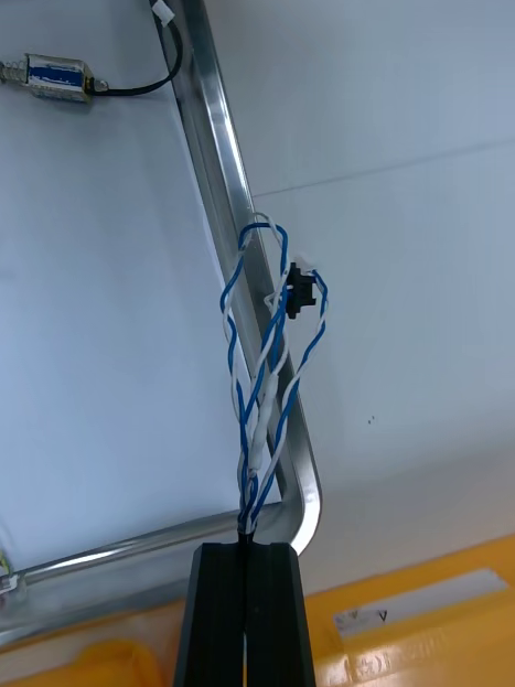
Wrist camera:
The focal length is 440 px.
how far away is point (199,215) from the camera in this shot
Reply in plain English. From where the picture was taken, point (199,215) is about 9.2 in away.
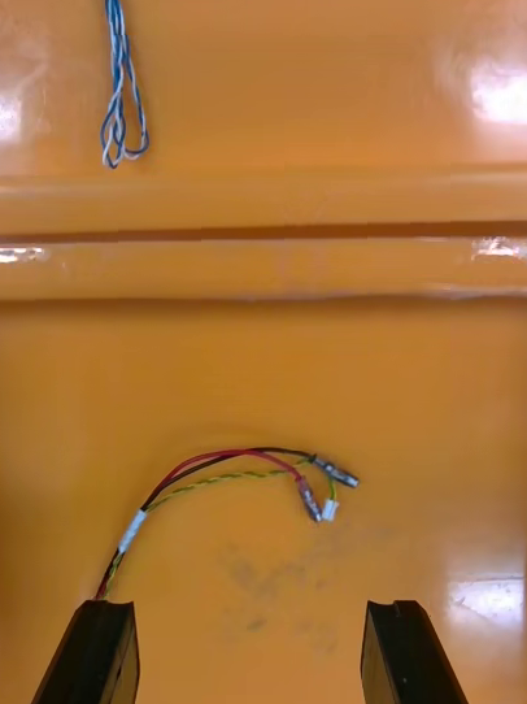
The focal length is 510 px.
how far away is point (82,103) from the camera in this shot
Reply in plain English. From where the picture was taken, point (82,103) is about 7.5 in away.
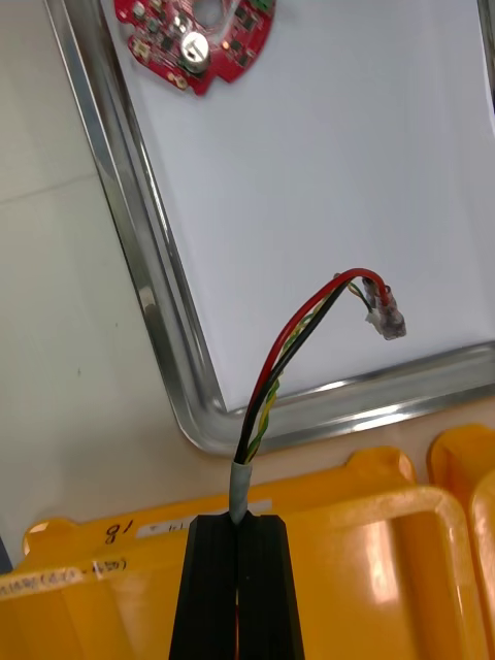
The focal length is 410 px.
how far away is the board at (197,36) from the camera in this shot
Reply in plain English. From where the picture was taken, the board at (197,36) is about 8.7 in away.
